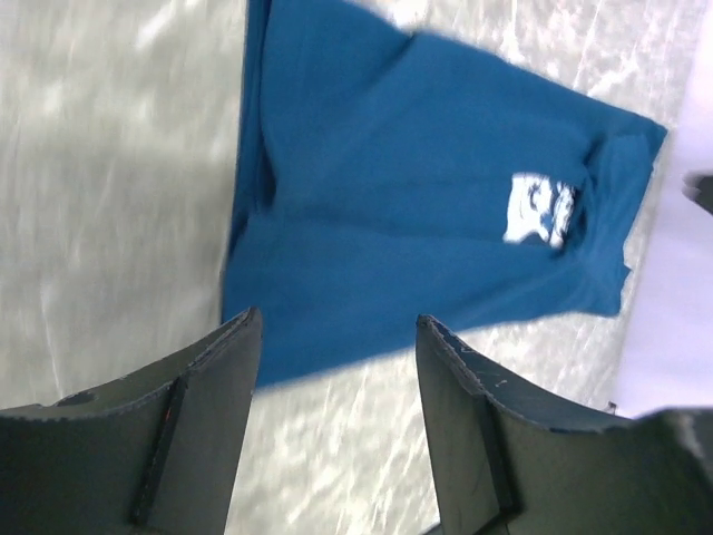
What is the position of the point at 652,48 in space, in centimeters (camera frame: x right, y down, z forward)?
(37.3, -27.8, 54.0)

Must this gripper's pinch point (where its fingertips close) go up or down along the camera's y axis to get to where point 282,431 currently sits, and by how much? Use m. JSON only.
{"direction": "down", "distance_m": 0.084}

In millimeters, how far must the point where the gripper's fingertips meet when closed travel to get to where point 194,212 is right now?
102

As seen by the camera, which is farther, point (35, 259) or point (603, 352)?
point (603, 352)

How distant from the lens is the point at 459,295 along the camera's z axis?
1.171ft

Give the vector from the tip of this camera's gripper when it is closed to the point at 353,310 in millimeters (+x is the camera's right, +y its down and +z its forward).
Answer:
(5, 8, 132)

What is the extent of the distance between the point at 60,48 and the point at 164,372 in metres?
0.143

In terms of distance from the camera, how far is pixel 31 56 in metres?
0.155

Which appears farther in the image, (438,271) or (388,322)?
(438,271)

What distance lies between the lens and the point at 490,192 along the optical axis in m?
0.363

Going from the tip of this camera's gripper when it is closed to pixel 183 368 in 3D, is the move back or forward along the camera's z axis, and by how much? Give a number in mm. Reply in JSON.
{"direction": "back", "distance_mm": 57}

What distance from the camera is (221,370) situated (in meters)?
0.106

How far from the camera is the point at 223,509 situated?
0.111 metres

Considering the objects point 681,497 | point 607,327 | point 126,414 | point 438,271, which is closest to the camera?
point 681,497

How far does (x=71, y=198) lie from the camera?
173mm

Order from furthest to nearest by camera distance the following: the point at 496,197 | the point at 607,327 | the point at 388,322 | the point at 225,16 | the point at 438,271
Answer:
the point at 607,327 → the point at 496,197 → the point at 438,271 → the point at 388,322 → the point at 225,16

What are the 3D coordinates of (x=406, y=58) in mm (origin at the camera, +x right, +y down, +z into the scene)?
(30, -125, 256)

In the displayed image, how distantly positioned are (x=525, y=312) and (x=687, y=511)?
431 mm

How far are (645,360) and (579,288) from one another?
0.382 meters

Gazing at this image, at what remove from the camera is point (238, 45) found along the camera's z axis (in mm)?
203

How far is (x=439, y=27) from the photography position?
0.288m

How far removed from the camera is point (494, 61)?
1.053 ft

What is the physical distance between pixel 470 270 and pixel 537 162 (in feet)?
0.429

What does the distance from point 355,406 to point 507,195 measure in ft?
0.729

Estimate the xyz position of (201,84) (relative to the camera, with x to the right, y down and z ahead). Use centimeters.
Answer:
(-7.0, -8.4, 19.6)

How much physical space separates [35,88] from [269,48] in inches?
3.86

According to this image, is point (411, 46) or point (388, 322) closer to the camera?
point (411, 46)
